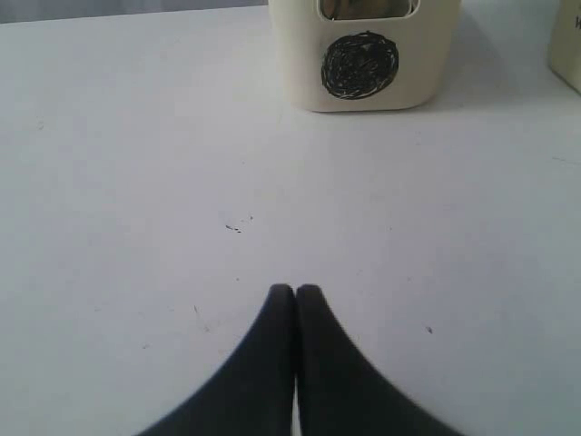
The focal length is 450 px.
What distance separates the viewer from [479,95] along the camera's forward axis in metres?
0.419

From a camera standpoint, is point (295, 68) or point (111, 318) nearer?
point (111, 318)

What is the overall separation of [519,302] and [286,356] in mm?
211

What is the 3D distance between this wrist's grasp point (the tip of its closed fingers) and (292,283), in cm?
14.7

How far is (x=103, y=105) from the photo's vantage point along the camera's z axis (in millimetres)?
438

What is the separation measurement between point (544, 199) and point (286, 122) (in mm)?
212

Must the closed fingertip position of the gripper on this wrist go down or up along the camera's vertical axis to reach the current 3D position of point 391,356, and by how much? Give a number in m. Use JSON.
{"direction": "down", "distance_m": 0.048}

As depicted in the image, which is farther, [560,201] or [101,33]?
[101,33]

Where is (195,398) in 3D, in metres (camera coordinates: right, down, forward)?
(-0.014, 0.031, 0.069)

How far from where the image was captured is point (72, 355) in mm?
237

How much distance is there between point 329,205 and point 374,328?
10.2cm

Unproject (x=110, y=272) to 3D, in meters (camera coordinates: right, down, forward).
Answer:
(-0.111, 0.047, 0.280)

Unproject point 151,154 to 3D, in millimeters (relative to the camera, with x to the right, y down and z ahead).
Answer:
(-115, -36, 375)

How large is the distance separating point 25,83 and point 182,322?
1.220ft

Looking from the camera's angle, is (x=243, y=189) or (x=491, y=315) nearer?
(x=491, y=315)

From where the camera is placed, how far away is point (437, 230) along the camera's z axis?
293mm

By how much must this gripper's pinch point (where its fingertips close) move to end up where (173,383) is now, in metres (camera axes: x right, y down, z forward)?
(-0.058, 0.060, 0.103)

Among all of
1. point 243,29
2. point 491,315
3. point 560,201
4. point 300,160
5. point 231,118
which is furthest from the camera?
point 243,29

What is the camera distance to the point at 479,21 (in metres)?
0.547

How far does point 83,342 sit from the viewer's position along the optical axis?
24.3 cm

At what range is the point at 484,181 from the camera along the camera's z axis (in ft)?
1.080

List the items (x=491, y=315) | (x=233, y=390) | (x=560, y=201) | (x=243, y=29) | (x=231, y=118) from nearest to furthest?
(x=233, y=390) → (x=491, y=315) → (x=560, y=201) → (x=231, y=118) → (x=243, y=29)

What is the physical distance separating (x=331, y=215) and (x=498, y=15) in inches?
16.16

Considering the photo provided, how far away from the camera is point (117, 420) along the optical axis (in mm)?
210

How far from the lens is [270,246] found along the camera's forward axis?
0.950ft

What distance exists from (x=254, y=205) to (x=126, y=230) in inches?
3.51

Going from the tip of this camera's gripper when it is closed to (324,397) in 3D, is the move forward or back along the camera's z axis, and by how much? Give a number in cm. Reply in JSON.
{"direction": "back", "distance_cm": 5.1}
